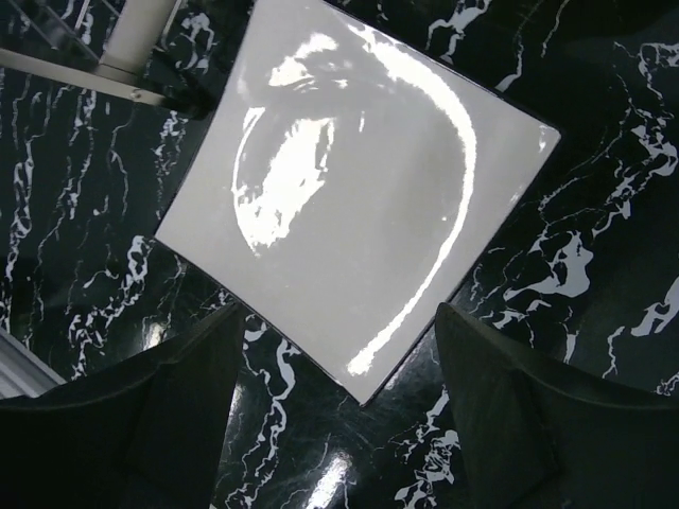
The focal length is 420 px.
**Question:** What is the Euclidean distance from the gripper fingertips to the square cream plate at [357, 172]?
**Answer:** 14.8 cm

